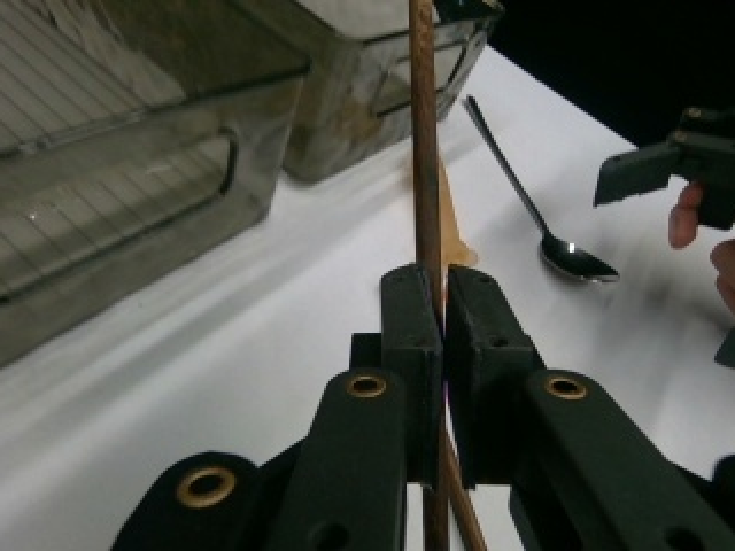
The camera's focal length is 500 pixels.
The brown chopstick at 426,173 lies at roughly 115 millimetres from the camera.
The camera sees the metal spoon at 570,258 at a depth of 269 millimetres.
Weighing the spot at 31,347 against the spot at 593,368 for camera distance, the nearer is the spot at 31,347.
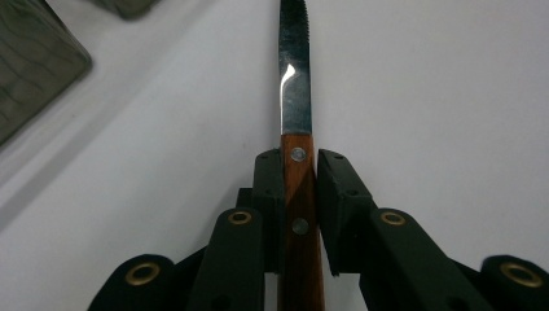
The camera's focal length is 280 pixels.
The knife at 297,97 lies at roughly 107 millimetres from the camera.
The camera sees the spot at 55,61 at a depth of 132 millimetres.
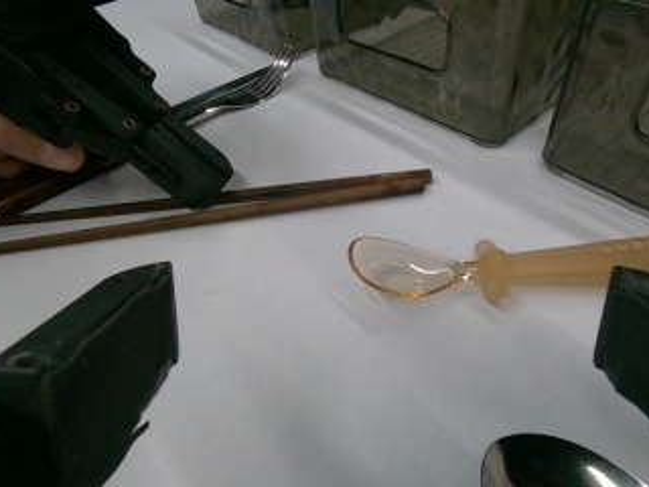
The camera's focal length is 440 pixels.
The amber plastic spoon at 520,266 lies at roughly 162 millimetres from the camera.
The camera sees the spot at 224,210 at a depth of 216 millimetres.
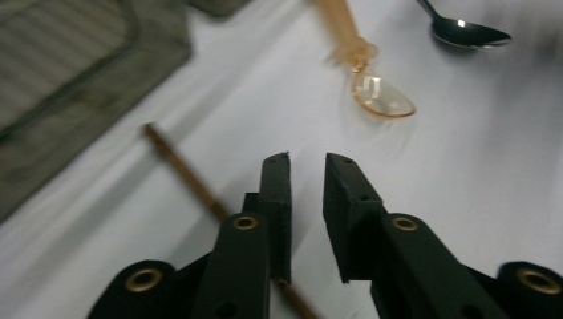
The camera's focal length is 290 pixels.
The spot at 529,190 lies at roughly 146 millimetres from the camera.
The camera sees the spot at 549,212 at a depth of 142 millimetres.
